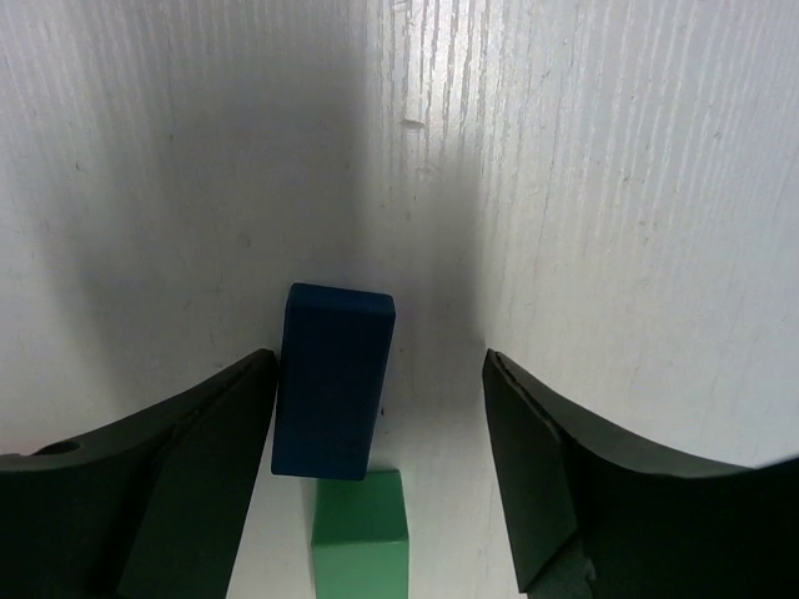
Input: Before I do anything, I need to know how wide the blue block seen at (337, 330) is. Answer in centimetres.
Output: 2.9cm.
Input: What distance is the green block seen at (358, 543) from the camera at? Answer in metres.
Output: 0.146m.
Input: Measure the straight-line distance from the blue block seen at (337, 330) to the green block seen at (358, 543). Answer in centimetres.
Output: 6.6cm.
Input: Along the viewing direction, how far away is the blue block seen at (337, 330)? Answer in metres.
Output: 0.134m.
